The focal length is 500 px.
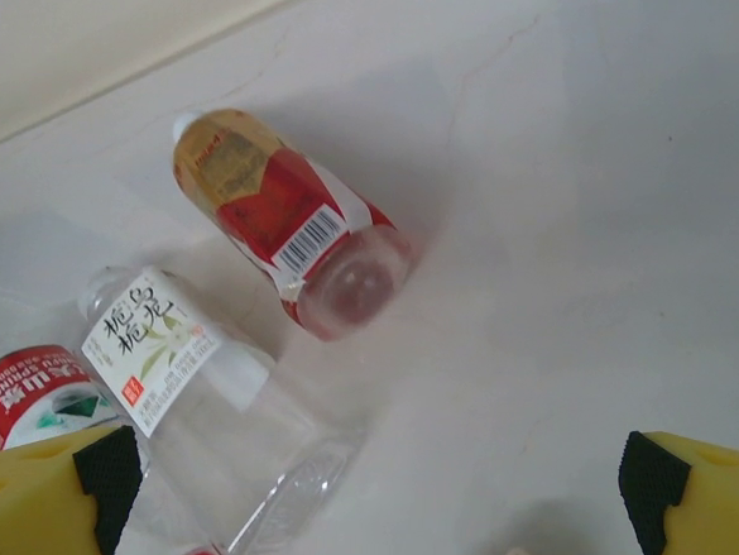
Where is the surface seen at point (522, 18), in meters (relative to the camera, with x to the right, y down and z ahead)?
(0.092, -0.155, 0.294)

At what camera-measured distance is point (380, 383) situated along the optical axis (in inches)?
9.63

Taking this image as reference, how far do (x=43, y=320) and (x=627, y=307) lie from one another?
38.9cm

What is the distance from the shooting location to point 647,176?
23.0 cm

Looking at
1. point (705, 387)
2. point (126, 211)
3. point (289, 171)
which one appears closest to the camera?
point (705, 387)

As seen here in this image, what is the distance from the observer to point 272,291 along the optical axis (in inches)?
11.52

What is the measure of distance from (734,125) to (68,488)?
0.28 meters

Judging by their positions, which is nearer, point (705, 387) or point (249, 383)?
point (705, 387)

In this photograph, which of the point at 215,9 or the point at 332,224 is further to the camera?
the point at 215,9

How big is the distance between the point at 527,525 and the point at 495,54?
0.820 ft

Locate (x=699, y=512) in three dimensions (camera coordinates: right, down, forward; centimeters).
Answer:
(4.9, 3.5, 7.2)

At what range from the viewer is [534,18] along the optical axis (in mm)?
290

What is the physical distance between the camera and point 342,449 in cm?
23.8

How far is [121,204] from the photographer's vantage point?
0.39 meters

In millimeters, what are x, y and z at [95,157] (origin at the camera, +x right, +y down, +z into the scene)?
(-236, -103, 425)

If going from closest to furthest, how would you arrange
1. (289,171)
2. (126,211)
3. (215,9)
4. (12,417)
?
(289,171), (12,417), (126,211), (215,9)

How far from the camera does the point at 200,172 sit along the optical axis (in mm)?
261

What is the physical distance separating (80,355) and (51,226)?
0.14 metres

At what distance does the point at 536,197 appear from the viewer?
0.25 metres

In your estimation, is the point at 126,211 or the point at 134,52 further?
the point at 134,52

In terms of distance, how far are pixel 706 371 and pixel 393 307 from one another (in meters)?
0.14

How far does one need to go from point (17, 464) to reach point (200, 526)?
157mm

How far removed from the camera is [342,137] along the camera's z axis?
0.32 meters
